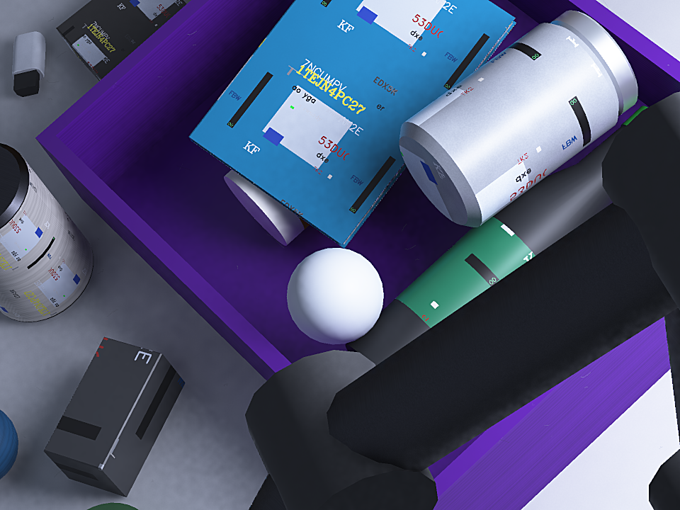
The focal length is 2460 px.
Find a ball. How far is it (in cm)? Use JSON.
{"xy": [335, 296], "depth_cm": 141.5}
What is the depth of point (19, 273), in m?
1.554
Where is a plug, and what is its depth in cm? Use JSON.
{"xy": [28, 63], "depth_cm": 170.6}
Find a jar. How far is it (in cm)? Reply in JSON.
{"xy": [518, 117], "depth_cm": 141.8}
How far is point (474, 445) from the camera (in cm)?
136.6
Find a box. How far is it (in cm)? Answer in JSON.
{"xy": [115, 416], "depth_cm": 149.7}
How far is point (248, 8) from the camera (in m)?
1.629
